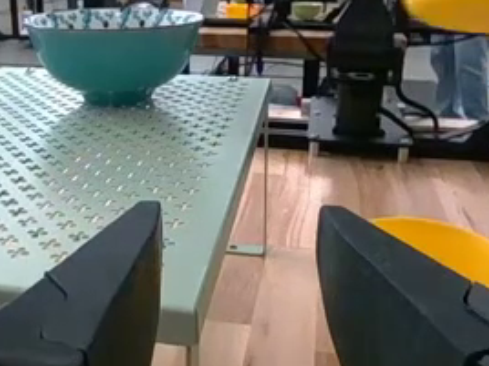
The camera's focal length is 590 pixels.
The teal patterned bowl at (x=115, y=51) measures 10.0 cm across.
